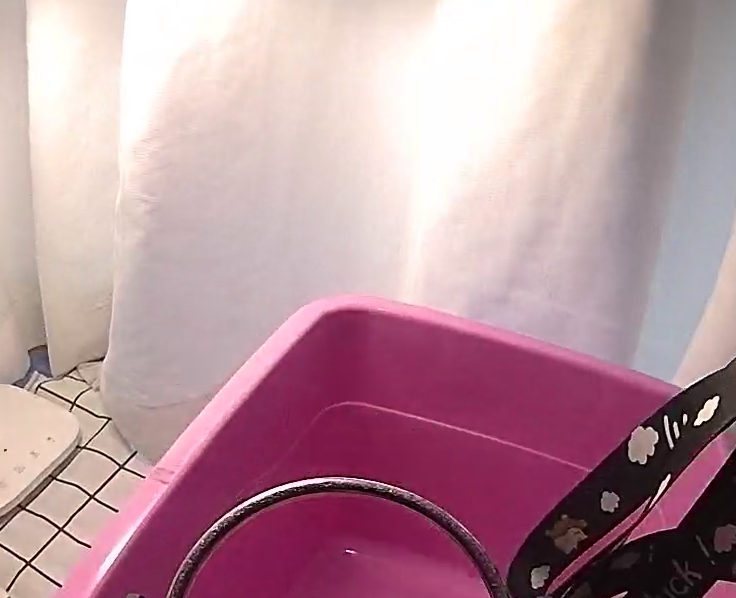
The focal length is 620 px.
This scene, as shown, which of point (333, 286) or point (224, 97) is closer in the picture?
point (224, 97)

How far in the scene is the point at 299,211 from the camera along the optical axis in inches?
16.08

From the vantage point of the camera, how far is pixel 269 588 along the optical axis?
0.328 meters

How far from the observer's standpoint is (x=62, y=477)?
433 millimetres

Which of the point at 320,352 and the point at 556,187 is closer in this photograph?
the point at 556,187

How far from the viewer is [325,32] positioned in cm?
35.8

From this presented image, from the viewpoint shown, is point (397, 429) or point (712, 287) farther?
point (397, 429)

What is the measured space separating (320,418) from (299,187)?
152 millimetres

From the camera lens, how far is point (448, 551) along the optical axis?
1.289ft

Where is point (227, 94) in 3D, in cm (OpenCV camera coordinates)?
(-7.8, -12.2, 33.8)

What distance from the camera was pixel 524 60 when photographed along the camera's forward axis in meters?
0.286

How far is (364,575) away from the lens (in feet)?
1.284

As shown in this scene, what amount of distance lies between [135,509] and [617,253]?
259 mm

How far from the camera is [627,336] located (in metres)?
0.329

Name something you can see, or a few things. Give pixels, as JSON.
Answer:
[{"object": "checked tabletop", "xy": [101, 417]}]

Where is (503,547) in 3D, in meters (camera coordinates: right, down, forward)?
(0.092, 0.162, 0.377)

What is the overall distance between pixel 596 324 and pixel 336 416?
0.163m

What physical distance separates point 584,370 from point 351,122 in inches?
8.34
